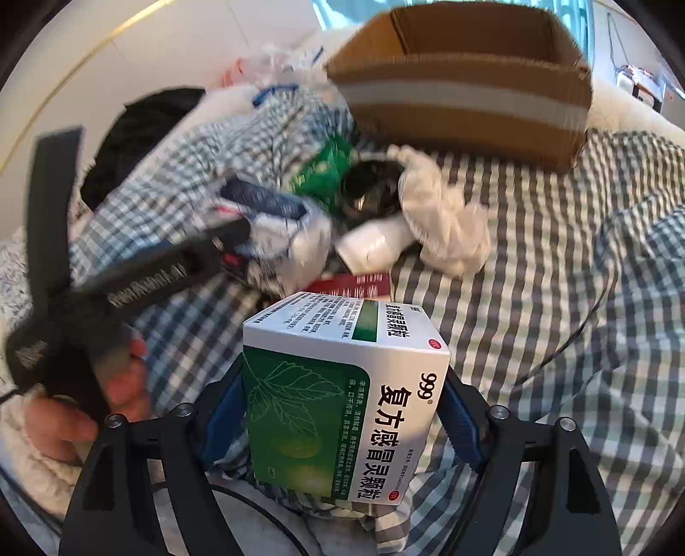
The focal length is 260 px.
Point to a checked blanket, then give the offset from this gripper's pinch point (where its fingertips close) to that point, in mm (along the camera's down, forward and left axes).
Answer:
[534,256], offset (-65, 48, -159)

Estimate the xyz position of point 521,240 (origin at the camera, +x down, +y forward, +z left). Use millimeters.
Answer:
(-42, 186, -153)

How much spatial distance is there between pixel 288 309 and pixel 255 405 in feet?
0.15

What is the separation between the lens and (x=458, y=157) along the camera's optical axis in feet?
0.83

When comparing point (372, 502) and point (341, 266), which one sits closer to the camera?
point (372, 502)

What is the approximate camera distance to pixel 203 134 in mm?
305

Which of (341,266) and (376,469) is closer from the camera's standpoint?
(376,469)

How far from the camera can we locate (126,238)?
20.6cm

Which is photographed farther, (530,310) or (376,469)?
(530,310)

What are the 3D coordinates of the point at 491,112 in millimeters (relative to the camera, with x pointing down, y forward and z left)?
(-166, 176, -139)

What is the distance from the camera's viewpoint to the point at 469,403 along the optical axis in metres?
0.07

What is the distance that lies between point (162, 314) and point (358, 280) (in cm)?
19.8

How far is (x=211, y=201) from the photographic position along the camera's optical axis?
199mm

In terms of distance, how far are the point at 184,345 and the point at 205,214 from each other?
12.0cm

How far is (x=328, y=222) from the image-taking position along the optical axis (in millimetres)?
210

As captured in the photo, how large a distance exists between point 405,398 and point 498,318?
128 mm

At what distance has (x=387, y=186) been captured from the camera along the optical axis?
219mm

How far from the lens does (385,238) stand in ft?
0.70
